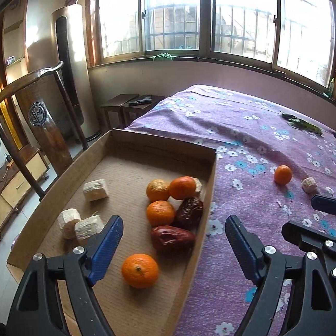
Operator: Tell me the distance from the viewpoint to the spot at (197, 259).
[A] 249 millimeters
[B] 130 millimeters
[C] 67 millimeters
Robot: B
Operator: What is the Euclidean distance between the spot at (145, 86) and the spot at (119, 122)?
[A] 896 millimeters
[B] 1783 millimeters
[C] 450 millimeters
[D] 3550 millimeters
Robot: C
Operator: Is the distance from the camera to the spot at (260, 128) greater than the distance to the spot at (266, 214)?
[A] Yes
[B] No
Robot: A
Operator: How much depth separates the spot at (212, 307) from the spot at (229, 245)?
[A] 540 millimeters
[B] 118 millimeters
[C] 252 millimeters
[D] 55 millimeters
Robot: D
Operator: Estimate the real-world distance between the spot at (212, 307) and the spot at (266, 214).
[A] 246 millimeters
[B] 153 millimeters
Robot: B
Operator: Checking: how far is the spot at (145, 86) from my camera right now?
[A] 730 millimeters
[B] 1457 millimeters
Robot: B
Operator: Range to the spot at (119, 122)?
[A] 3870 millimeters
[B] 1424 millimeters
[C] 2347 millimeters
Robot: B
